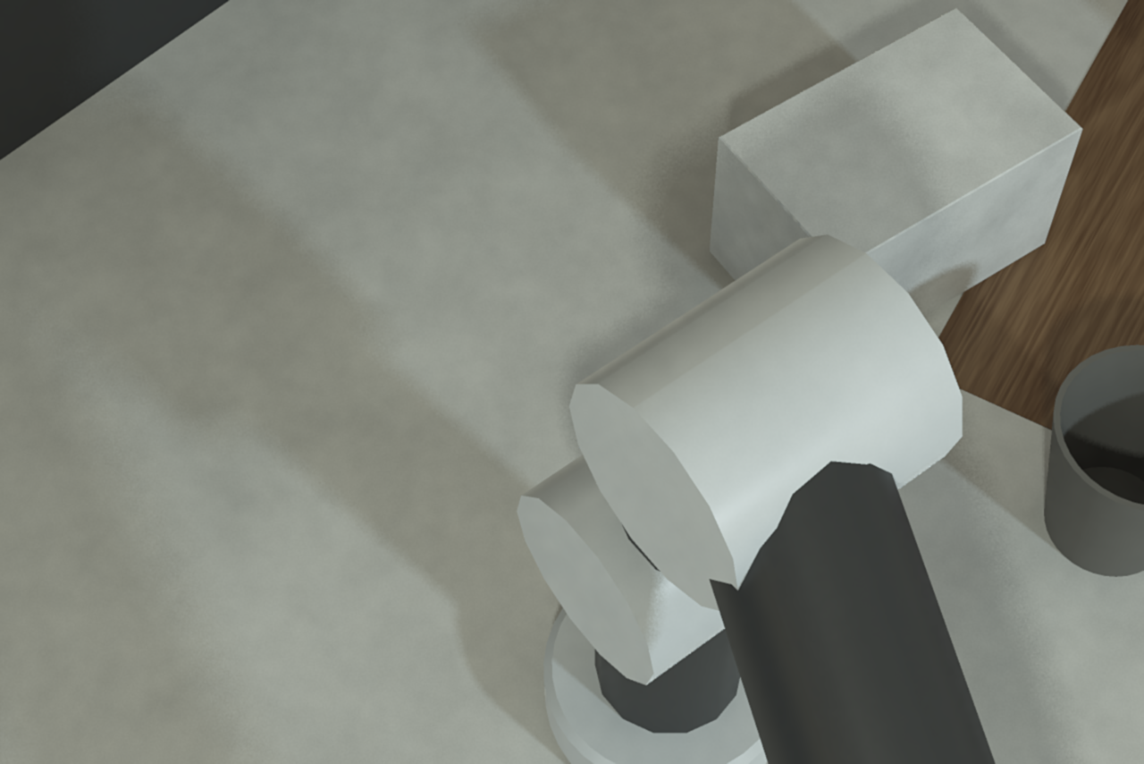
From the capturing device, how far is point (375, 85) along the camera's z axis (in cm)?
111.2

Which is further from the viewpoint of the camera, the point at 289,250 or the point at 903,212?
the point at 289,250

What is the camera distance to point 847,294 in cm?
60.8

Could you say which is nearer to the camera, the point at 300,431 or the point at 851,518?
the point at 851,518

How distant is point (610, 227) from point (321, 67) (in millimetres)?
205

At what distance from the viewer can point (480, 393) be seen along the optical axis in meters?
1.000

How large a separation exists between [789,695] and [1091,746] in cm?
36.6

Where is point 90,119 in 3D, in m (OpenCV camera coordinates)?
(-0.277, -0.151, 1.101)

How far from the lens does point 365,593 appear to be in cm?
94.0

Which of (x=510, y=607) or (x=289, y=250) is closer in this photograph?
(x=510, y=607)

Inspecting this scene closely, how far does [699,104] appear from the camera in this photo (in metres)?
1.101

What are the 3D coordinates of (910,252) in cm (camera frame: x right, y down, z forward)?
(16.8, -6.4, 95.0)

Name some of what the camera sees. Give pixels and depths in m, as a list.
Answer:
- box (902, 165): 0.949 m

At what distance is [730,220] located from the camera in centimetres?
99.9

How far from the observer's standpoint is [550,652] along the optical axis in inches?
34.86

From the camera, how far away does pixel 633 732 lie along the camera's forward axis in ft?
2.833

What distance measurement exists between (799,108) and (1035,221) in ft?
0.485

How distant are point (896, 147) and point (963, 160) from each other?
34 millimetres
